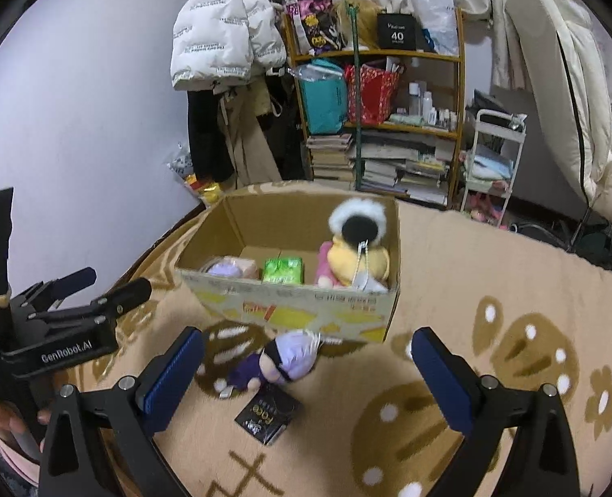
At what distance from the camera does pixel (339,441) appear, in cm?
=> About 20.3 cm.
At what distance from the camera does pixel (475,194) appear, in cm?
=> About 94.3 cm.
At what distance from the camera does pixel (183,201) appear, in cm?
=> About 124.6 cm.
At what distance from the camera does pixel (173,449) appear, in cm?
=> About 19.9 cm.
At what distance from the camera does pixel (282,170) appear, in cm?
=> About 120.5 cm.
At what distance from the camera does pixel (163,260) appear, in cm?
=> About 47.9 cm.
